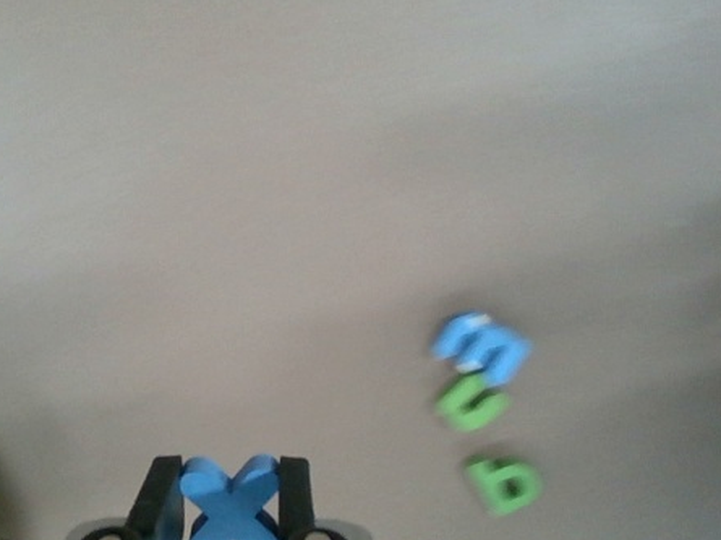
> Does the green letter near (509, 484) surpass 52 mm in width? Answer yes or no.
no
